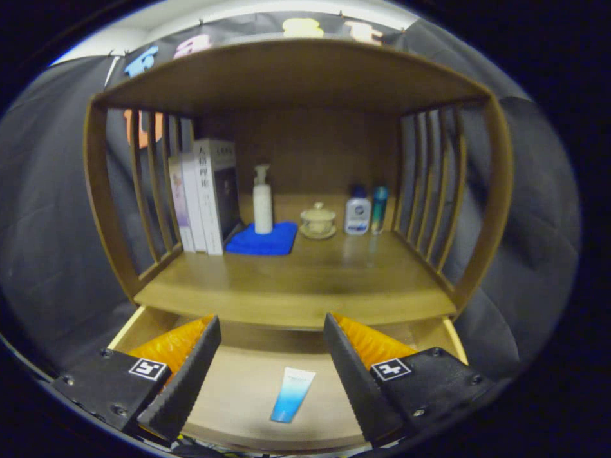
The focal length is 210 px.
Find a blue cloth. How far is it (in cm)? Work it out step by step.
Position in the image: (264, 239)
Endpoints: (230, 241), (294, 238)
Apparent size = √((294 − 230)² + (241 − 238)²) = 64 px
Actual size ≈ 14.2 cm
Depth = focal length × actual size / apparent size = 210 × 14.2 / 64 = 46.6 cm
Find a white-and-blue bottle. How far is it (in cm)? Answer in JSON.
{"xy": [357, 211], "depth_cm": 47.4}
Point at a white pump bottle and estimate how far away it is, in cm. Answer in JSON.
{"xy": [263, 201], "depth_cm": 48.0}
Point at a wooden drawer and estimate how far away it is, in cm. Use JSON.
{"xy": [245, 386], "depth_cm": 23.4}
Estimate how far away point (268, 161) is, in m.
0.481
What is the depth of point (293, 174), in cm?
49.0
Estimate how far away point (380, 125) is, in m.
0.397
